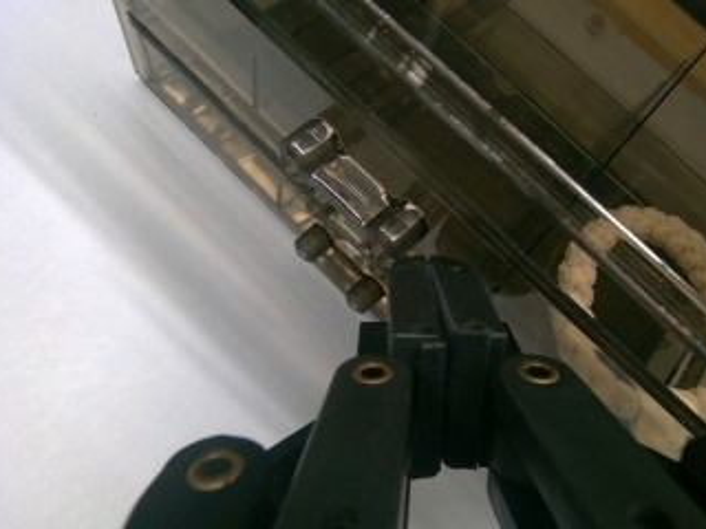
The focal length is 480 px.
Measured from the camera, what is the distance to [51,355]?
0.160 m

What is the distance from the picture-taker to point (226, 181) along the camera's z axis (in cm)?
19.1

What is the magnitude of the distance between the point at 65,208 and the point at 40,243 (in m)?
0.015

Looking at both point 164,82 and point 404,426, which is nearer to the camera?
point 404,426

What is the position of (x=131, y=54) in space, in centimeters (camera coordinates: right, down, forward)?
(-8.3, -7.9, 18.5)

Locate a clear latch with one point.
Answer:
[351, 192]

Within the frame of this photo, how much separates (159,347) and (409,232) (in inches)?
4.12

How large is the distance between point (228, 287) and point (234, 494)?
128mm

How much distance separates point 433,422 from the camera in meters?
0.075

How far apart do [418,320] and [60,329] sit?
0.136m

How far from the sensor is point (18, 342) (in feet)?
0.524

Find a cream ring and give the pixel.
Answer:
(682, 254)

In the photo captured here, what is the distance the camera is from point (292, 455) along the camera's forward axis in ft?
0.214

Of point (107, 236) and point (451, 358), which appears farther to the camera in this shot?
point (107, 236)

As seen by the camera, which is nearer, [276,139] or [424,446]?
[424,446]

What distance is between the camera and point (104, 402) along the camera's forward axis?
158 mm

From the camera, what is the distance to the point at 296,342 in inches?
6.83

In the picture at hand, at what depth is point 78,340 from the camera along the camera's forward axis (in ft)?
0.534

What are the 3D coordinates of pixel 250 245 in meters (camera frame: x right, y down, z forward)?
(-0.038, -0.007, 0.183)
